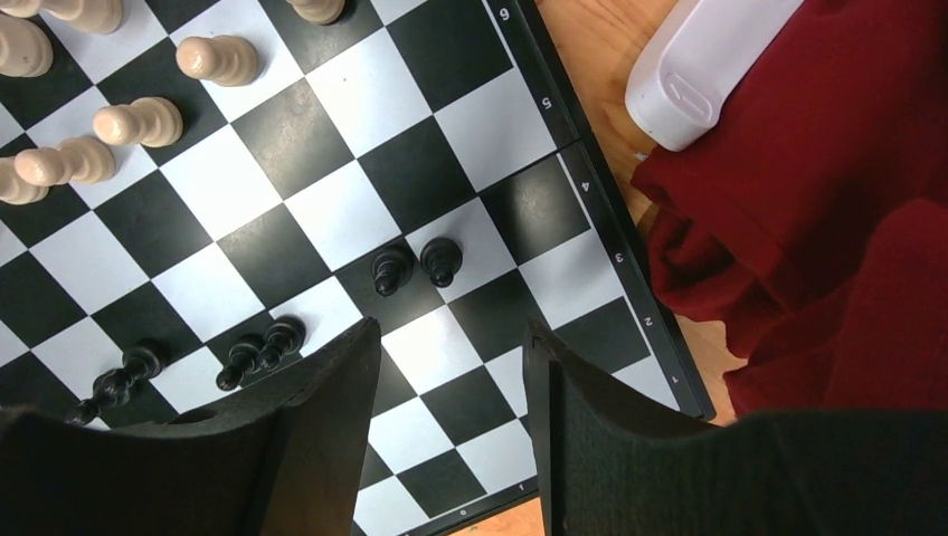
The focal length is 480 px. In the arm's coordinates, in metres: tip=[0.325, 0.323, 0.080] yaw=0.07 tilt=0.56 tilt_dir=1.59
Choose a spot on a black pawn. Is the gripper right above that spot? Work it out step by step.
Black pawn: at (443, 257)
Where the gripper would land: (451, 284)
Error right in the picture ≈ -0.003 m
Error up in the picture ≈ 0.013 m
Picture right, in the arm's axes = (cos(yaw), sin(yaw)) = (cos(0.07), sin(0.07)) = (0.998, 0.070)
Picture up, in the arm's axes = (-sin(yaw), cos(yaw)) = (-0.070, 0.998)
Move = error right × picture right + error up × picture up = -0.003 × (0.998, 0.070) + 0.013 × (-0.070, 0.998) = (-0.004, 0.013) m
New position = tip + move = (0.325, 0.323) + (-0.004, 0.013) = (0.321, 0.336) m
Distance to move = √((-0.004)² + 0.013²) = 0.014 m
Lined up (within 0.02 m)? 0.014 < 0.02, so yes
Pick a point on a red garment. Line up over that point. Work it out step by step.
Red garment: at (821, 153)
Where the gripper would land: (451, 284)
Error right in the picture ≈ 0.108 m
Error up in the picture ≈ 0.053 m
Picture right, in the arm's axes = (cos(yaw), sin(yaw)) = (cos(0.07), sin(0.07)) = (0.998, 0.070)
Picture up, in the arm's axes = (-sin(yaw), cos(yaw)) = (-0.070, 0.998)
Move = error right × picture right + error up × picture up = 0.108 × (0.998, 0.070) + 0.053 × (-0.070, 0.998) = (0.104, 0.060) m
New position = tip + move = (0.325, 0.323) + (0.104, 0.060) = (0.429, 0.383) m
Distance to move = √(0.104² + 0.060²) = 0.120 m
Already lined up (within 0.02 m)? 0.120 ≥ 0.02, so no
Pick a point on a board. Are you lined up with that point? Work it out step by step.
Board: at (403, 136)
Where the gripper would land: (451, 284)
Error right in the picture ≈ -0.016 m
Error up in the picture ≈ 0.056 m
Picture right, in the arm's axes = (cos(yaw), sin(yaw)) = (cos(0.07), sin(0.07)) = (0.998, 0.070)
Picture up, in the arm's axes = (-sin(yaw), cos(yaw)) = (-0.070, 0.998)
Move = error right × picture right + error up × picture up = -0.016 × (0.998, 0.070) + 0.056 × (-0.070, 0.998) = (-0.020, 0.055) m
New position = tip + move = (0.325, 0.323) + (-0.020, 0.055) = (0.305, 0.378) m
Distance to move = √((-0.020)² + 0.055²) = 0.059 m
Lined up (within 0.02 m)? 0.059 ≥ 0.02, so no
